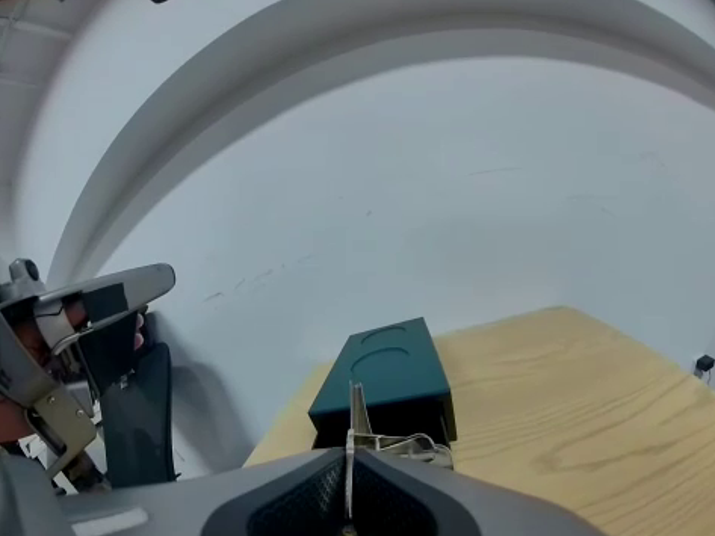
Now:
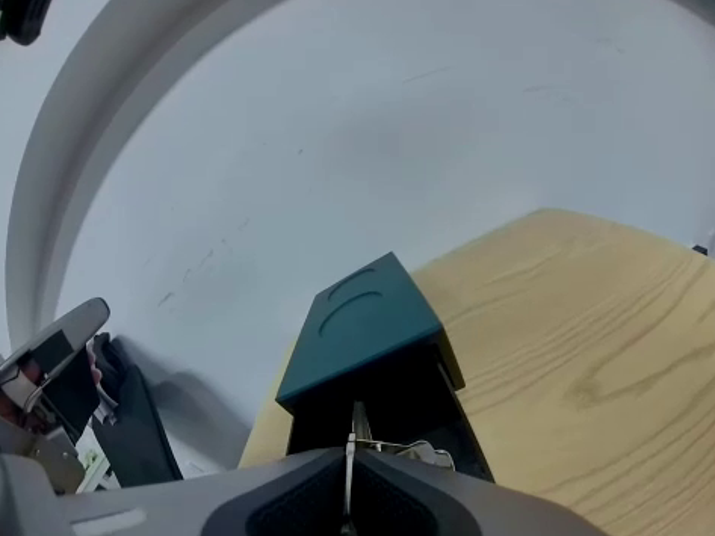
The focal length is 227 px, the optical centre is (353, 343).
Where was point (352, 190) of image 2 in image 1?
[403, 257]
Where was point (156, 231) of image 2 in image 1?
[225, 236]
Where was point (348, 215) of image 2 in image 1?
[394, 276]
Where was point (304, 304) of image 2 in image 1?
[336, 339]
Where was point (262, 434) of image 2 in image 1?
[275, 439]
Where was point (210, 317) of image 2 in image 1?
[249, 325]
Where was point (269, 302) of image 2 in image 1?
[306, 329]
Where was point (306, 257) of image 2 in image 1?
[349, 300]
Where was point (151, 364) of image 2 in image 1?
[177, 347]
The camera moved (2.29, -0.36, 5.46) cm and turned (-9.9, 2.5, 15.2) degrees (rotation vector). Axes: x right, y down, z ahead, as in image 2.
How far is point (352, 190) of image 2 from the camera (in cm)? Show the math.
In image 1: (403, 257)
Lens distortion: too large to triangulate
Depth ≈ 33.1 cm
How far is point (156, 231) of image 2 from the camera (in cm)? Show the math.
In image 1: (225, 236)
Lens distortion: too large to triangulate
Depth ≈ 36.2 cm
